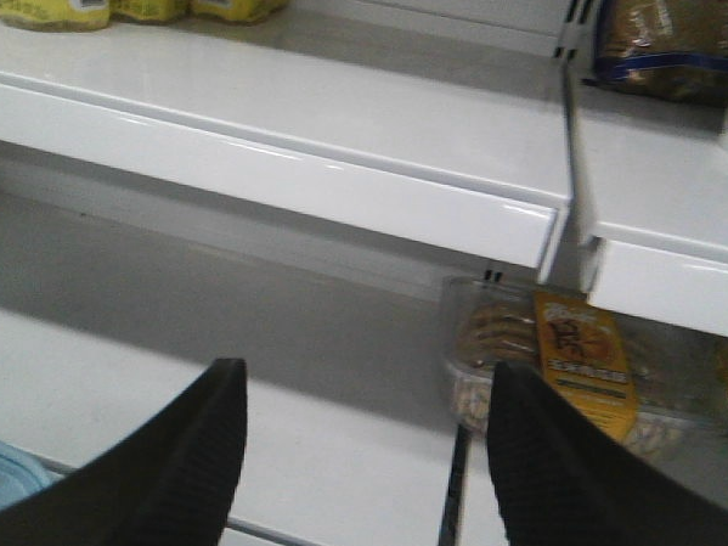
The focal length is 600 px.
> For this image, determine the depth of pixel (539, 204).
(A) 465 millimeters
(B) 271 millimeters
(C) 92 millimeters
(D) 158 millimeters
(B)
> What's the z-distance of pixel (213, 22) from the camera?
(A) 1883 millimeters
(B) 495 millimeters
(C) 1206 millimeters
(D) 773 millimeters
(B)
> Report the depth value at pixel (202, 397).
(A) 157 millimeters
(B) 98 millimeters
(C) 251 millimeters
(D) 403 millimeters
(B)
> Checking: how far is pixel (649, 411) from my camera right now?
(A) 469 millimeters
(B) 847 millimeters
(A)
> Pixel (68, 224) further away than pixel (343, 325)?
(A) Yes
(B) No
(A)
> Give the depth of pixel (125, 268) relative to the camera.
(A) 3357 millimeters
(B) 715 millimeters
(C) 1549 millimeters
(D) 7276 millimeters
(B)
